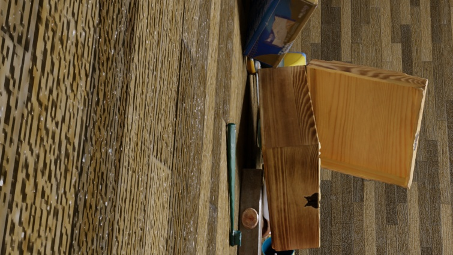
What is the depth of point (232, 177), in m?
0.795
